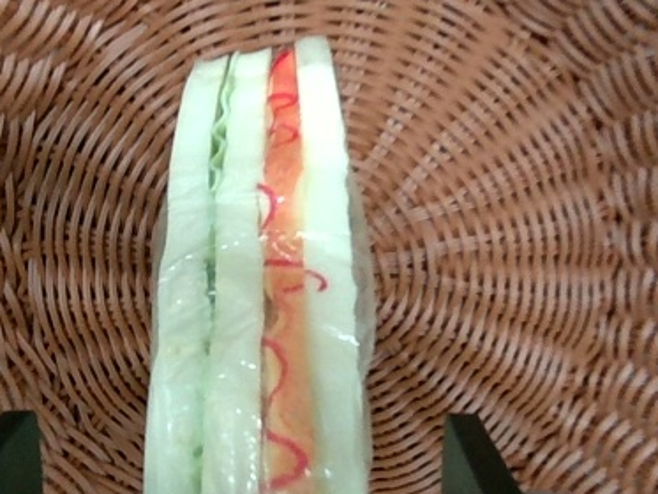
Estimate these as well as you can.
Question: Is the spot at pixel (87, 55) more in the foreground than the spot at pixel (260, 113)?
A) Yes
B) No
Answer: B) No

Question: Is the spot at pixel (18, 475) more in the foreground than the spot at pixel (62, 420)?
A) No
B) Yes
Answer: B) Yes

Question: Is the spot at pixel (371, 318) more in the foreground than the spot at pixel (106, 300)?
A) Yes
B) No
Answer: A) Yes

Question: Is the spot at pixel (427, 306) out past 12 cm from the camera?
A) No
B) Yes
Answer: B) Yes

